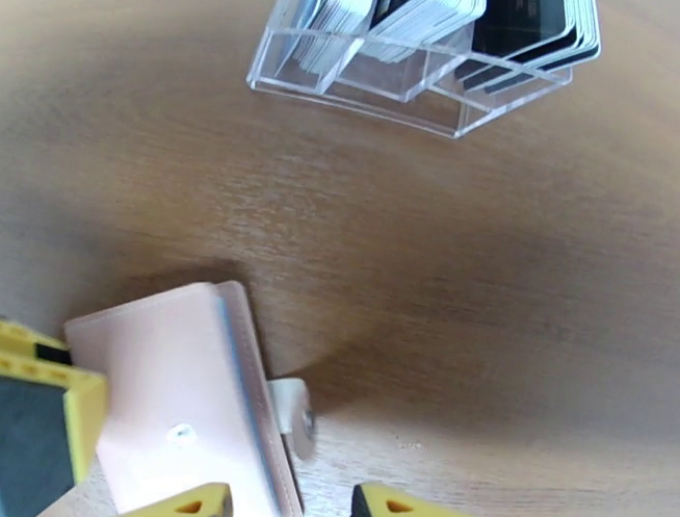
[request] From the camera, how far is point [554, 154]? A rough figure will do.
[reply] 17 cm
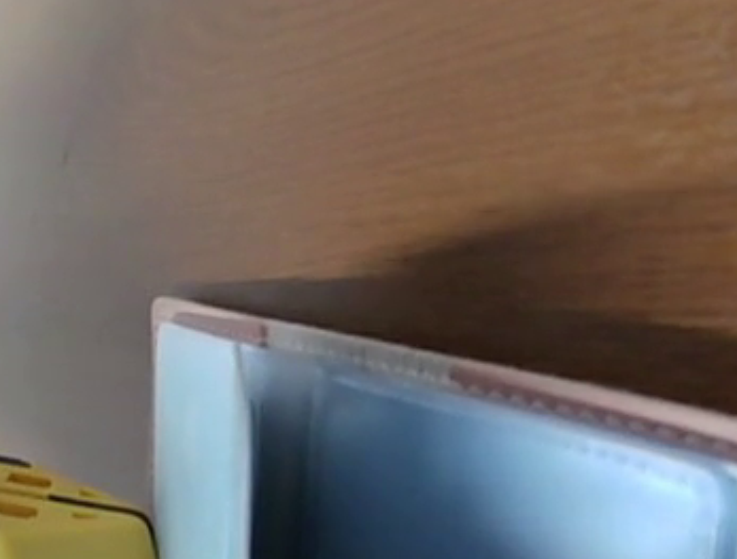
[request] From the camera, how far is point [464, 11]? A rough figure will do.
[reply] 12 cm
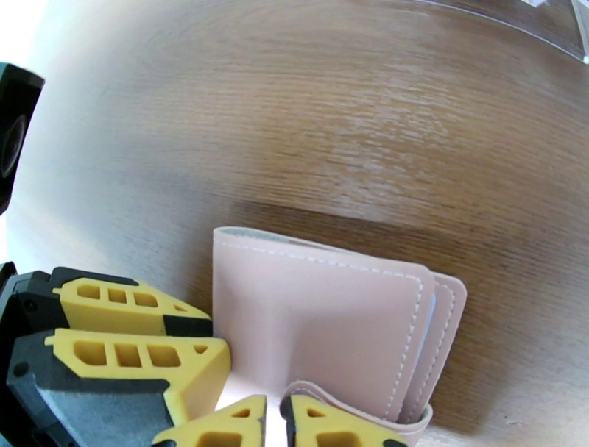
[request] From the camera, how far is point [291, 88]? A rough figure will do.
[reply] 9 cm
